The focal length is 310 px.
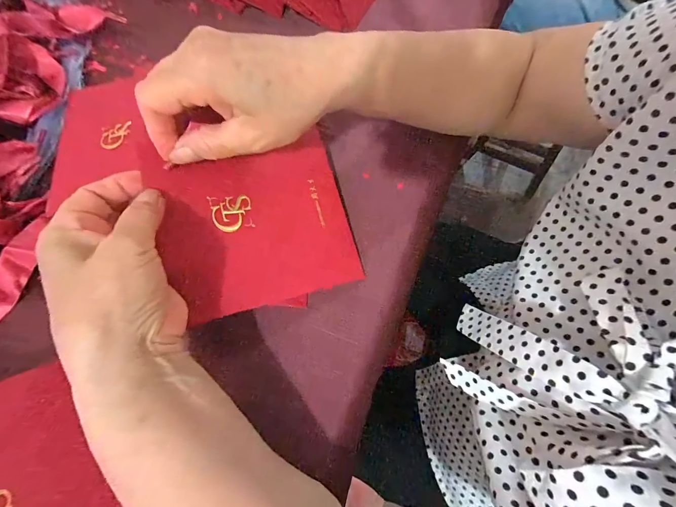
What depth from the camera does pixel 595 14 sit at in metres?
0.702

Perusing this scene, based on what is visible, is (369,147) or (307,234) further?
(369,147)

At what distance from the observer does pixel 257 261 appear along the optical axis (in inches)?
8.90

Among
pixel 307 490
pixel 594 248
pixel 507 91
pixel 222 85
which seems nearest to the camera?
pixel 222 85

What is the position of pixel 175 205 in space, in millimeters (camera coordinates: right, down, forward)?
(-108, -32, 208)

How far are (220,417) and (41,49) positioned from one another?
36.6 cm

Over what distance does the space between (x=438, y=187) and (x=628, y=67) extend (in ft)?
0.443

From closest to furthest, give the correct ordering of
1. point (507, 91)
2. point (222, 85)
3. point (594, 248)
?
1. point (222, 85)
2. point (594, 248)
3. point (507, 91)

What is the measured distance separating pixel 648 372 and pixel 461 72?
216 millimetres

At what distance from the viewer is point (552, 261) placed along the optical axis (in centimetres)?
23.5

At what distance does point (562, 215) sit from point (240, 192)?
247 mm

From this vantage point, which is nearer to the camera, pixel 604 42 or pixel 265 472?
pixel 265 472

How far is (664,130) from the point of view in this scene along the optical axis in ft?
0.531

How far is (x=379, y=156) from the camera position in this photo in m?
0.280

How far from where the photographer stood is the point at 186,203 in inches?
8.31

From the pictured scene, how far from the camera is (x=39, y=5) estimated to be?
0.311m

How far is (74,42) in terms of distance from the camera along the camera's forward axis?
31.6 cm

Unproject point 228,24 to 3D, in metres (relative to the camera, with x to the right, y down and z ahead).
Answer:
(-0.119, -0.250, 0.340)

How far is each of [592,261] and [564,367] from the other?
0.089 m

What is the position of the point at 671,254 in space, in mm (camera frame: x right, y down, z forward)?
(189, 0, 177)

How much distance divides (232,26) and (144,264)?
317mm

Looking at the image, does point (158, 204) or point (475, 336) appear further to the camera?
point (475, 336)

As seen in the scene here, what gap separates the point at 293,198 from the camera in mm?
248
